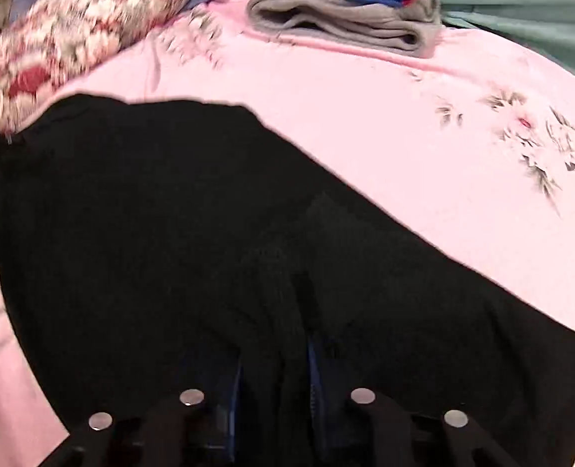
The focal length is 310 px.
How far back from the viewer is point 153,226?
17.8 centimetres

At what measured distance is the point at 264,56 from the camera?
35.1cm

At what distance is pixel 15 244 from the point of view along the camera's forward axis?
169mm

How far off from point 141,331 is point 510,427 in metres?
0.197

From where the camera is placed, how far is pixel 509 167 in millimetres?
218

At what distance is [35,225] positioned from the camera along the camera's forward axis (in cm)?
18.1

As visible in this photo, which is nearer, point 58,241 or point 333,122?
point 58,241

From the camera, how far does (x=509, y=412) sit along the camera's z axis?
0.346 feet

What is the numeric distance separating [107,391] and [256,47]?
0.421 m

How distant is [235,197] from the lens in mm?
191

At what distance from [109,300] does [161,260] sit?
0.039 metres

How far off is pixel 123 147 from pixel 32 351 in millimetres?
171

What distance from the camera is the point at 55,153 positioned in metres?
0.227

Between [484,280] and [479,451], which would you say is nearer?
[479,451]

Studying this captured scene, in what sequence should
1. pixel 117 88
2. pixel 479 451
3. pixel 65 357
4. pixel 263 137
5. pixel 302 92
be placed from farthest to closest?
pixel 117 88 → pixel 302 92 → pixel 263 137 → pixel 65 357 → pixel 479 451

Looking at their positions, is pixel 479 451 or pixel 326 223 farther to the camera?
pixel 326 223

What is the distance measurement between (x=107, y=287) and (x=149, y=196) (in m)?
0.068

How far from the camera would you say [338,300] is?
0.484 ft

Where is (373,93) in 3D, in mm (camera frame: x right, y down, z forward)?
(87, -143, 283)

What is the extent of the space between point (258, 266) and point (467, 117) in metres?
0.257

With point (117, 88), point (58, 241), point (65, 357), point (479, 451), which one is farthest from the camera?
point (117, 88)

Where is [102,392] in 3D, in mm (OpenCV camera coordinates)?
(-93, 78, 120)

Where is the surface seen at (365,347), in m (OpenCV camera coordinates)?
(0.036, 0.052, 0.134)
